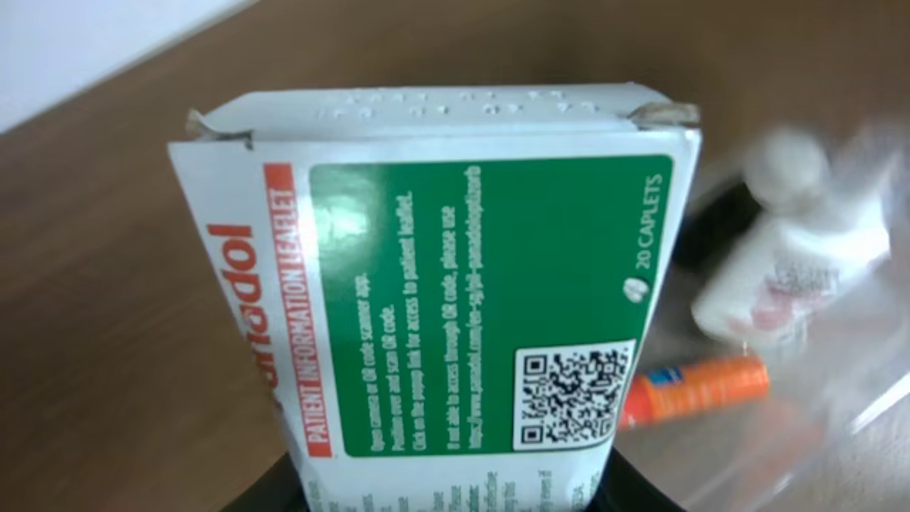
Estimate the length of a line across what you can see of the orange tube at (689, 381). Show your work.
Actual size ≈ 2.7 cm
Edge pixels: (686, 365), (696, 411)
Size in the image = √((696 − 686)² + (411 − 365)²) = 47 px
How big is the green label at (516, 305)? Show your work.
Actual size ≈ 3.7 cm
Edge pixels: (327, 311), (649, 302)
Size in the image = √((649 − 327)² + (311 − 302)²) = 322 px
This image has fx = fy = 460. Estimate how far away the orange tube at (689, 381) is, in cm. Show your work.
Depth = focal length × actual size / size in the image = 460 × 2.7 / 47 = 26.4 cm
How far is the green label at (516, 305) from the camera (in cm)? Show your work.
Depth = focal length × actual size / size in the image = 460 × 3.7 / 322 = 5.3 cm
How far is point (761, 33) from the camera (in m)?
0.389
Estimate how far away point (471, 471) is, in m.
0.062
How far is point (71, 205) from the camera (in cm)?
37.2
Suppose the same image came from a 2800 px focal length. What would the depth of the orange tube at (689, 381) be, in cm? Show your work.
Depth = focal length × actual size / size in the image = 2800 × 2.7 / 47 = 160.9 cm
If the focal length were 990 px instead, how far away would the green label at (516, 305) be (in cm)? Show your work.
Depth = focal length × actual size / size in the image = 990 × 3.7 / 322 = 11.4 cm
